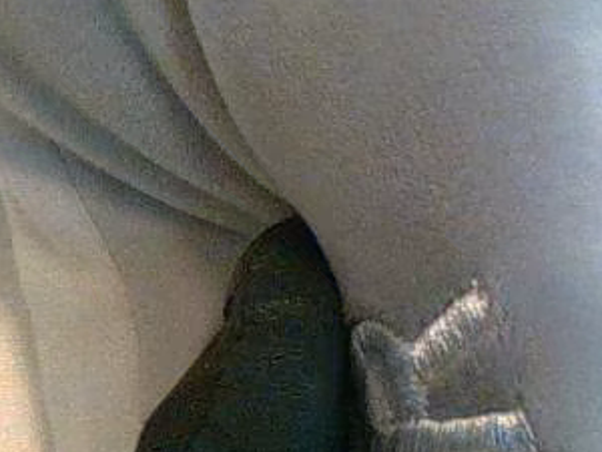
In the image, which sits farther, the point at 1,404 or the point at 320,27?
the point at 1,404

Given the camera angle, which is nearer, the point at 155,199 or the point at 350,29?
the point at 350,29

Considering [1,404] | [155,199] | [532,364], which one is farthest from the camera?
[1,404]

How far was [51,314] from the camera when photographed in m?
0.122

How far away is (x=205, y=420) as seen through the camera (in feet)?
0.215

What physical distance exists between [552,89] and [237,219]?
0.039 meters

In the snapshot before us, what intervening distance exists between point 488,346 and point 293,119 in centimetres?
2.6

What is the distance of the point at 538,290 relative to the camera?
66mm

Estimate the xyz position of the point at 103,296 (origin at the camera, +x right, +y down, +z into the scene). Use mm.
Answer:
(-26, 9, 113)

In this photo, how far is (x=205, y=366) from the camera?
7.1 centimetres

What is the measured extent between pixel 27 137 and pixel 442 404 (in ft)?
0.190

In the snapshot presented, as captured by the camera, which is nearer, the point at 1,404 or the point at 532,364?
the point at 532,364

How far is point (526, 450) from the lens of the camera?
0.065 metres

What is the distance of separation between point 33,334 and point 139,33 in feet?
0.249

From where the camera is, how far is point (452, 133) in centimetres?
6.7

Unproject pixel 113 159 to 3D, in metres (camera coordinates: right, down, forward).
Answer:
(-0.020, -0.007, 0.094)

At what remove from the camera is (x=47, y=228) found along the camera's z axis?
107 millimetres

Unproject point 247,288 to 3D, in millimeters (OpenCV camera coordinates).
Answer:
(-5, 6, 78)

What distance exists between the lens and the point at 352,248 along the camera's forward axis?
0.074 metres

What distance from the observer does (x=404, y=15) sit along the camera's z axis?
6.7 centimetres

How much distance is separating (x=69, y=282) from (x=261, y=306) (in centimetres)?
4.8

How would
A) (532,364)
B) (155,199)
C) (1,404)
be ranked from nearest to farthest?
(532,364) < (155,199) < (1,404)
